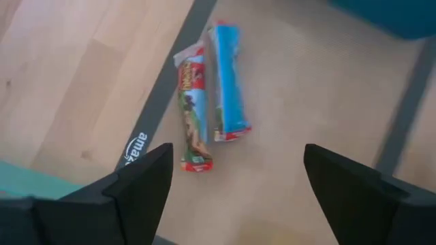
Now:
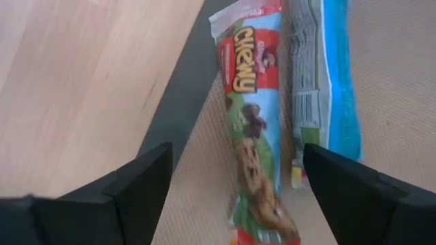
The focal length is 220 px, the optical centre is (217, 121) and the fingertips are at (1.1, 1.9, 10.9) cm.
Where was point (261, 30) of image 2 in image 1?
[194, 62]
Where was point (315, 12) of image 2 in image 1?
[216, 54]
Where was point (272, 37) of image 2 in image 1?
[199, 66]
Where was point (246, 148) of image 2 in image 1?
[186, 116]
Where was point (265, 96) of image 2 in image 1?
[195, 92]
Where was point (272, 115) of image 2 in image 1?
[198, 101]
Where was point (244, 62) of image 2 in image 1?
[186, 77]
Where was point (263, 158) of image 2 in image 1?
[192, 119]
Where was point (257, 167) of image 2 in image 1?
[190, 123]
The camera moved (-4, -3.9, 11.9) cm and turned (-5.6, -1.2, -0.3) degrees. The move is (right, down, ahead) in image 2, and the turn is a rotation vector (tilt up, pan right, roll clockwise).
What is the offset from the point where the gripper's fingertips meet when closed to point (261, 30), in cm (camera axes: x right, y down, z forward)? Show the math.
In image 1: (194, 62)
Lens distortion: small
Corrected for the turn = (194, 62) rotated by (5.6, 1.2, 0.3) degrees = (198, 38)
Shift in x = 198 − 261 = -63 px
Pixels from centre = 198 − 217 = -19 px
Depth = (focal length × move right − pixels from centre × move ahead) ÷ shift = (220 × (-4) − (-19) × 11.9) ÷ (-63) = (-880 − (-226.1)) ÷ (-63) = -653.9 ÷ (-63) = 10.4 cm
Right of the camera = (x − centre x) × depth ÷ focal length = (261 − 217) × 10.4 ÷ 220 = 2.1 cm
Down from the camera = (y − centre y) × depth ÷ focal length = (30 − 121) × 10.4 ÷ 220 = -4.3 cm
Offset = (right, down, depth) − fingertips = (2.1, -4.3, 10.4) − (1.1, 1.9, 10.9) = (1.0, -6.2, -0.5) cm
Between the fingers? no
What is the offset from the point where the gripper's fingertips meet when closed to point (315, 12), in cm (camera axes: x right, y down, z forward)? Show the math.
In image 1: (216, 54)
Lens distortion: small
Corrected for the turn = (216, 54) rotated by (5.6, 1.2, 0.3) degrees = (221, 30)
Shift in x = 221 − 315 = -94 px
Pixels from centre = 221 − 217 = 4 px
Depth = (focal length × move right − pixels from centre × move ahead) ÷ shift = (220 × (-4) − 4 × 11.9) ÷ (-94) = (-880 − 47.6) ÷ (-94) = -927.6 ÷ (-94) = 9.9 cm
Right of the camera = (x − centre x) × depth ÷ focal length = (315 − 217) × 9.9 ÷ 220 = 4.4 cm
Down from the camera = (y − centre y) × depth ÷ focal length = (12 − 121) × 9.9 ÷ 220 = -4.9 cm
Offset = (right, down, depth) − fingertips = (4.4, -4.9, 9.9) − (1.1, 1.9, 10.9) = (3.3, -6.8, -1.0) cm
Between the fingers? no
